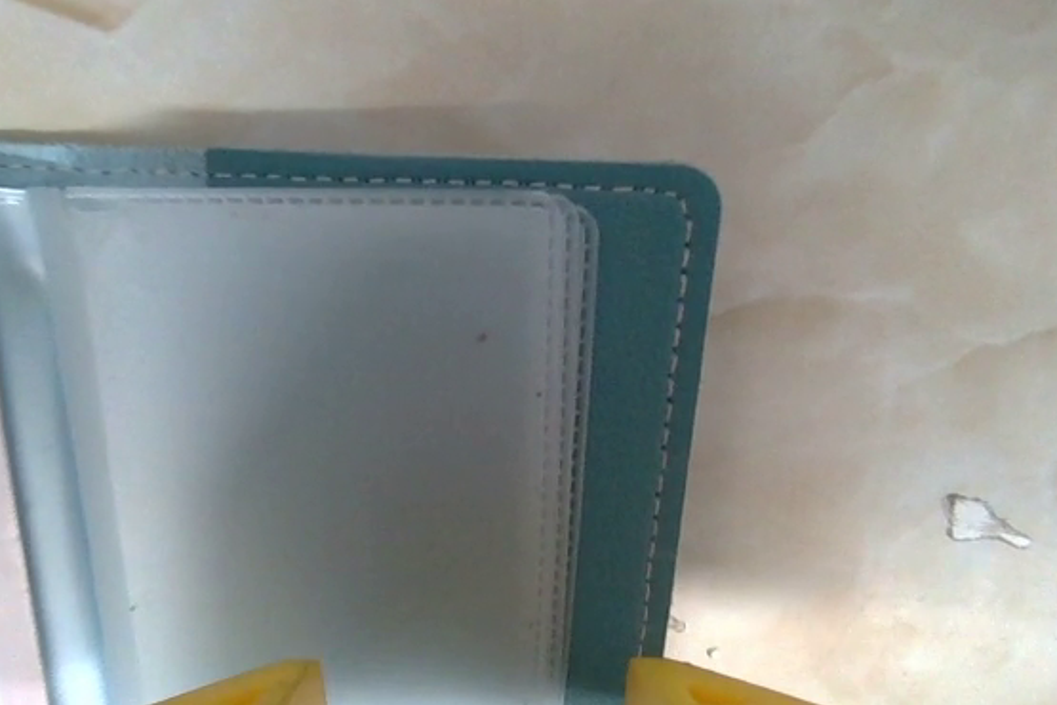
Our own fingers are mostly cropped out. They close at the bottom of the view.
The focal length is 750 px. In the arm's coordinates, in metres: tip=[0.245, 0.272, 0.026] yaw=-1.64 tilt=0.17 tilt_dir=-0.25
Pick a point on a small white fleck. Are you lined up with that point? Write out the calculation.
Small white fleck: pixel (987, 519)
Spot straight below the gripper: (473, 627)
Error right in the image ≈ 0.079 m
Error up in the image ≈ 0.013 m
Image right, in the arm's axes = (cos(yaw), sin(yaw)) = (cos(-1.64), sin(-1.64)) = (-0.069, -0.998)
Image up, in the arm's axes = (-sin(yaw), cos(yaw)) = (0.998, -0.069)
Move = error right × image right + error up × image up = 0.079 × (-0.069, -0.998) + 0.013 × (0.998, -0.069) = (0.008, -0.080) m
Goal = tip + move = (0.245, 0.272) + (0.008, -0.080) = (0.253, 0.192) m
Distance to move = √(0.008² + (-0.080)²) = 0.080 m
Lined up (within 0.02 m)? 0.080 ≥ 0.02, so no
